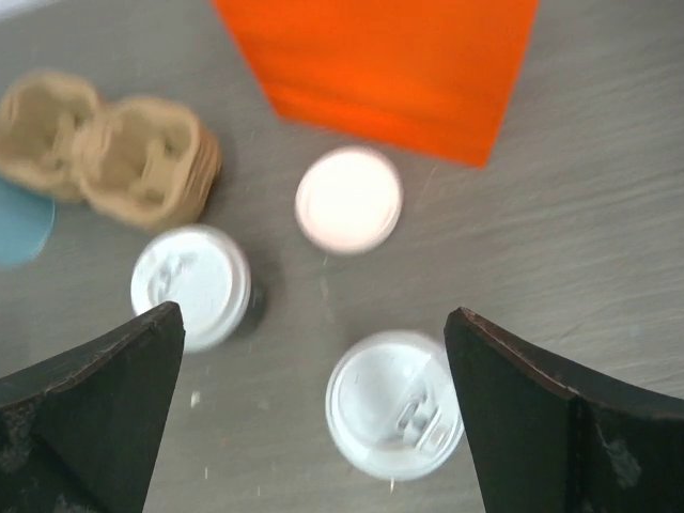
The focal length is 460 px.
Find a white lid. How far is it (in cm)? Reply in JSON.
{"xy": [348, 192], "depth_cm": 40.4}
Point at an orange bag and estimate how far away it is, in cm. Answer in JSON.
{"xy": [392, 72], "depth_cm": 32.7}
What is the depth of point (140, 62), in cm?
52.2
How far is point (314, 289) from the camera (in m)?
0.418
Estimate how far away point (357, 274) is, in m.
0.414
